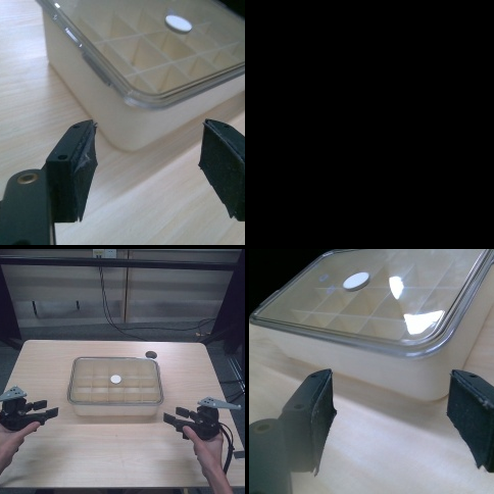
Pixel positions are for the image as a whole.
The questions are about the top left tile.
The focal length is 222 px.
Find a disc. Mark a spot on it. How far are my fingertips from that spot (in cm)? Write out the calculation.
Where the fingertips would meet: at (146, 137), depth ≈ 11.4 cm
Disc: at (177, 22), depth ≈ 27.5 cm
Forward = object depth - fingertip depth = 27.5 - 11.4 = 16.1 cm
Right of the fingertips ≈ 5.2 cm
Down from the fingertips ≈ -13.2 cm
Total distance = sqrt(forward^2 + right^2 + down^2) = sqrt(16.1^2 + 5.2^2 + (-13.2)^2) = 21.5 cm
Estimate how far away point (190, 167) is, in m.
0.243
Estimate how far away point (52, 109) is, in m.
0.247
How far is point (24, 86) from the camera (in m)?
0.258
